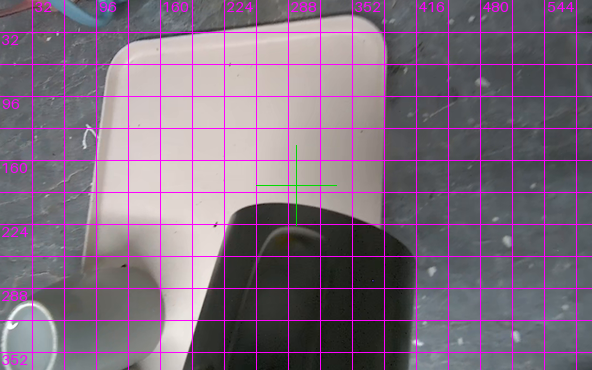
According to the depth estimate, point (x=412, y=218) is 28 centimetres from the camera.
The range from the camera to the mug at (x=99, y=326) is 25 centimetres.
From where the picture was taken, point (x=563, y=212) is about 26 centimetres away.
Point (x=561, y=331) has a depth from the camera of 25 centimetres.
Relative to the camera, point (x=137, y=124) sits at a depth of 35 centimetres.
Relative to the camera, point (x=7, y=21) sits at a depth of 42 centimetres.
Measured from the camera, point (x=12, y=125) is 39 centimetres away.
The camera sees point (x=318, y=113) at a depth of 30 centimetres.
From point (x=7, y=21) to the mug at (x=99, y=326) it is 41 centimetres.
